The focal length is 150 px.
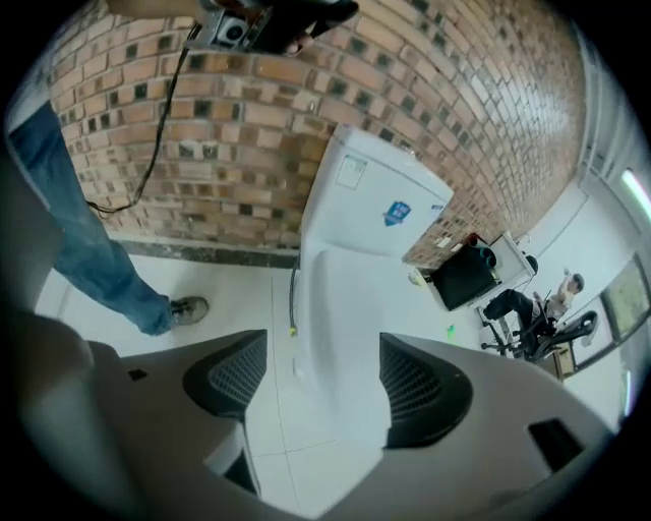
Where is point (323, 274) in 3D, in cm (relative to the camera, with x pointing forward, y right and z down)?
(30.3, 0.8, 3.4)

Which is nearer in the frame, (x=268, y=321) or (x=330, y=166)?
(x=330, y=166)

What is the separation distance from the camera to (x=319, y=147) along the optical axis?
14.87 inches

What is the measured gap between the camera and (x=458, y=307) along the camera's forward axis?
3.419ft

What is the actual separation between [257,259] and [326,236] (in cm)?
44.0

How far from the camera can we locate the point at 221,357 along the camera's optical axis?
0.174ft

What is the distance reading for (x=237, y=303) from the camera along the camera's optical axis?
59.7cm

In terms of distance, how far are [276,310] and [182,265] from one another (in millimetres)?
512

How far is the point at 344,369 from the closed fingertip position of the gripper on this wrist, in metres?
0.140

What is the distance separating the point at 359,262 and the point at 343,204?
5.46 inches

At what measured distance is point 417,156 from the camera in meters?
0.420

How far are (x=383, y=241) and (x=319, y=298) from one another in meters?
0.260

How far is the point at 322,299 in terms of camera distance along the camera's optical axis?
0.271m

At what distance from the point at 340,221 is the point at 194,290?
26.33 inches

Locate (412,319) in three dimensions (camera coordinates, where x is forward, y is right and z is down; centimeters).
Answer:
(27.6, 19.1, 12.8)

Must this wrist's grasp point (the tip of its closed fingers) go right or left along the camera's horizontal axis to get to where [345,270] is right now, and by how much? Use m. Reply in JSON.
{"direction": "right", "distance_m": 0.060}

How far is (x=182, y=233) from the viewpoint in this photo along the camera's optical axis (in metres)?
0.504

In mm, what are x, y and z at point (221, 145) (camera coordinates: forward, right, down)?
(314, -265, -301)

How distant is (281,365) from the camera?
509 millimetres

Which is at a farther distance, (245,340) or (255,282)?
(255,282)

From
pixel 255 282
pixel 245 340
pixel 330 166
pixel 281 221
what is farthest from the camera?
pixel 255 282

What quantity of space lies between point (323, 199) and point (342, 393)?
355 millimetres

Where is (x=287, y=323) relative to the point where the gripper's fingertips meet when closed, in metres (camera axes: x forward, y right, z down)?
(0.517, -0.134, 0.232)

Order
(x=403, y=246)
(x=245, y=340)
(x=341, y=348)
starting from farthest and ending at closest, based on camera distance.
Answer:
1. (x=403, y=246)
2. (x=341, y=348)
3. (x=245, y=340)

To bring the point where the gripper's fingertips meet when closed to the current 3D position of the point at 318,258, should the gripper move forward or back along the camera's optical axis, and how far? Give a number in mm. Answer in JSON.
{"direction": "forward", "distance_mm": 239}

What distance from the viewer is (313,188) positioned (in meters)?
0.414

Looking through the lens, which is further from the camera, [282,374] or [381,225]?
[282,374]
